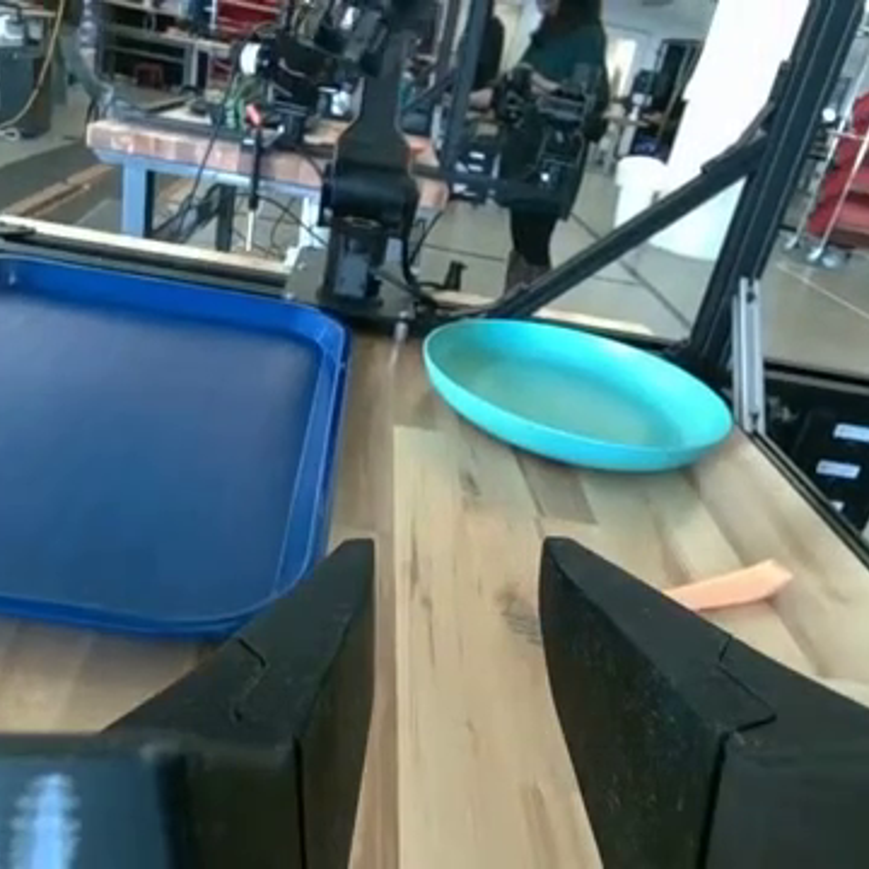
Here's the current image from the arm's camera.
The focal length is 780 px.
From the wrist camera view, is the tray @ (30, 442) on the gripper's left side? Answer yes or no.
Yes
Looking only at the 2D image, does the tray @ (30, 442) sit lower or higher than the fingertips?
Higher
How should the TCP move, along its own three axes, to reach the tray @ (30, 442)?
0.230 meters left; 0.104 meters down; 0.340 meters forward
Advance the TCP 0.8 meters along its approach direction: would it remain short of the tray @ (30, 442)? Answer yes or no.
No
